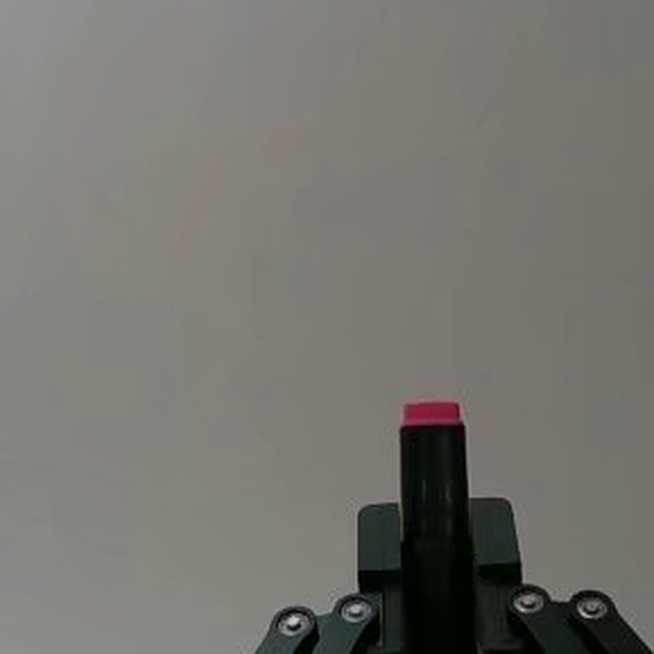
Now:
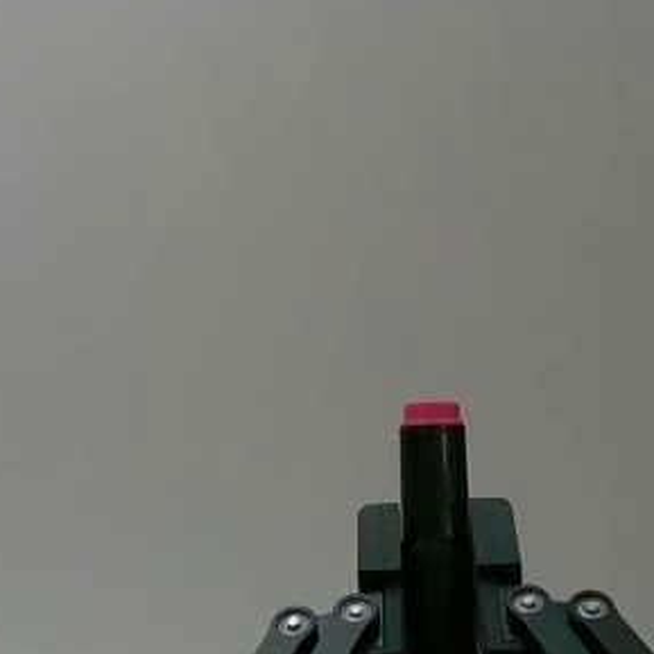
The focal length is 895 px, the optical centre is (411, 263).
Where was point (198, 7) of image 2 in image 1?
[76, 62]
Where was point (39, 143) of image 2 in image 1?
out of view
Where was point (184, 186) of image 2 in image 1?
[79, 225]
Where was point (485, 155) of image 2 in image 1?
[346, 189]
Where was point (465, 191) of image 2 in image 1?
[331, 222]
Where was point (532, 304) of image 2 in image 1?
[398, 318]
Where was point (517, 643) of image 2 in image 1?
on the gripper
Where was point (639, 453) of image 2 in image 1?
[499, 442]
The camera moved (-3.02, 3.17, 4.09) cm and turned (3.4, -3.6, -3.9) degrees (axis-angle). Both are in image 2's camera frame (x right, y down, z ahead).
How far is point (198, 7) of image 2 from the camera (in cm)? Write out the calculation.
Match in image 1: (76, 62)
Lens distortion: small
With the camera's turn undone = (76, 62) rotated by (-3.4, 3.6, 3.9) degrees = (154, 101)
Disparity in y = 101 - 7 = 94 px
Pixels from centre = 101 - 263 = -162 px
Depth = (focal length * move down - pixels from centre * move ahead) / disparity = (895 * 3.17 - (-162) * 4.09) / 94 = (2837.15 - (-662.58)) / 94 = 3499.73 / 94 = 37.2 cm
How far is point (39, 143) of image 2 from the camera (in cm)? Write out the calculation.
Match in image 1: out of view, so can't triangulate
Estimated depth: about 41.8 cm
